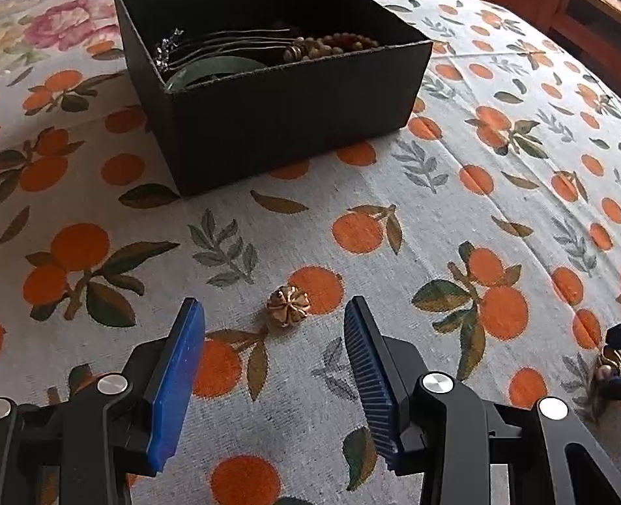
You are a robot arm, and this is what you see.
- What depth would a depth sensor at the camera report for the orange-print bedspread at pixel x=505, y=182? Tell me briefly.
- The camera is separated from the orange-print bedspread at pixel x=505, y=182 by 20.1 centimeters.
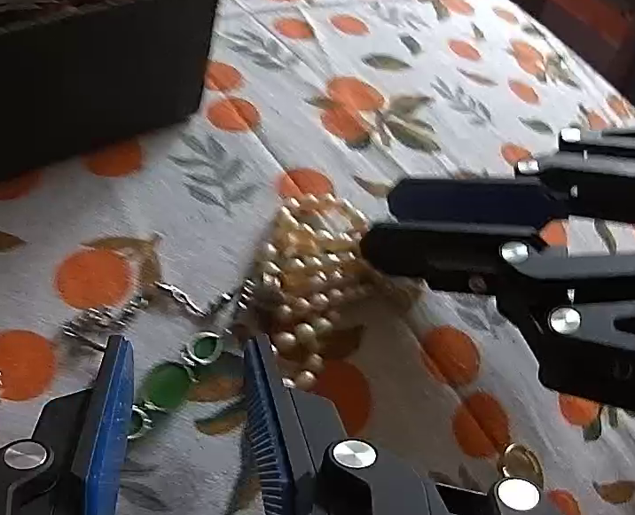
- What depth would a depth sensor at the camera report for the black box at pixel x=14, y=92? Tell me briefly.
- The camera is separated from the black box at pixel x=14, y=92 by 12.8 centimeters.
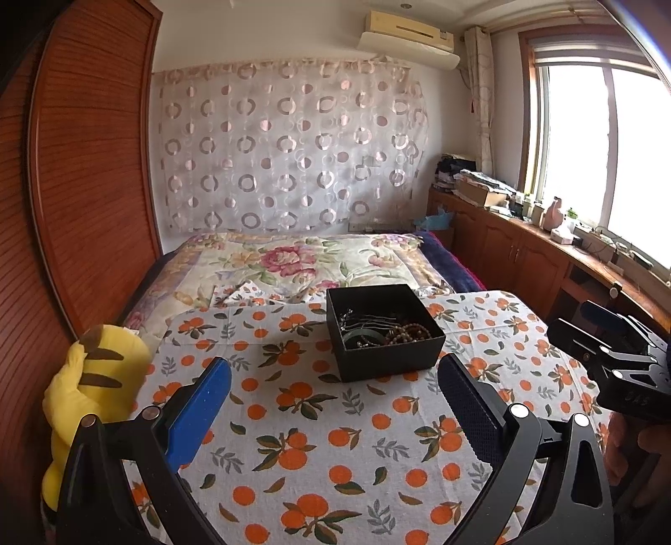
- What depth would a depth sensor at the camera report for the silver hair comb at pixel x=369, y=323? Tell me briefly.
- The camera is separated from the silver hair comb at pixel x=369, y=323 by 36.0 centimeters.
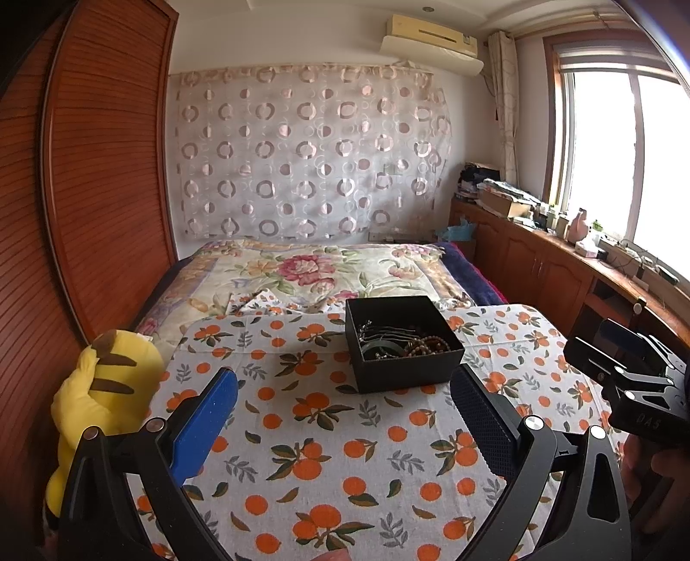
- What depth would a depth sensor at the camera report for the orange-print cloth at pixel x=327, y=436? Tell me briefly.
- The camera is separated from the orange-print cloth at pixel x=327, y=436 by 25.1 centimeters.
